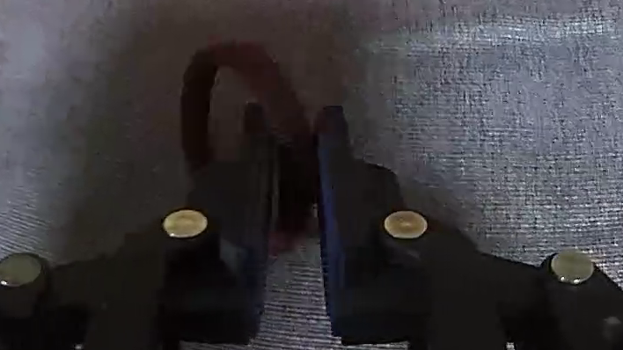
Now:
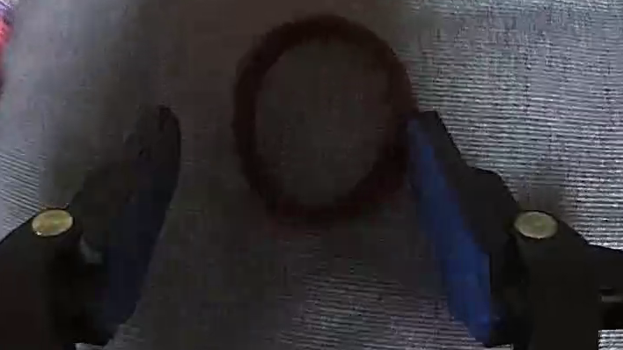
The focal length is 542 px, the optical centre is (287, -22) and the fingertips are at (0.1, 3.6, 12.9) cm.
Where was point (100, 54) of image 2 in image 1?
[75, 104]
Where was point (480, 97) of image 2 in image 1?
[438, 133]
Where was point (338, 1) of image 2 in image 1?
[299, 47]
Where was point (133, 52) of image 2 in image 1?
[106, 102]
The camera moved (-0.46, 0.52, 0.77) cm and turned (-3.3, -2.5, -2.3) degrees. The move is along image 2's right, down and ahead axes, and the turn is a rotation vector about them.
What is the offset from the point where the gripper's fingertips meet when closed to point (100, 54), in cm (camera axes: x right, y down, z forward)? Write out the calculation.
Same point in image 1: (75, 104)
Lens distortion: too large to triangulate
Depth ≈ 16.0 cm
Right of the camera ≈ -5.8 cm
Down from the camera ≈ 2.3 cm
Offset = (right, down, depth) − fingertips = (-5.8, 2.3, 16.0) − (0.1, 3.6, 12.9) = (-5.9, -1.3, 3.1) cm
Between the fingers? no
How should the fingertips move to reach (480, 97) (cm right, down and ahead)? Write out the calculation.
Same point in image 1: (438, 133)
Lens distortion: too large to triangulate
Depth ≈ 13.0 cm
Right of the camera ≈ 4.9 cm
Down from the camera ≈ 3.0 cm
Offset = (right, down, depth) − fingertips = (4.9, 3.0, 13.0) − (0.1, 3.6, 12.9) = (4.8, -0.6, 0.1) cm
Between the fingers? maybe
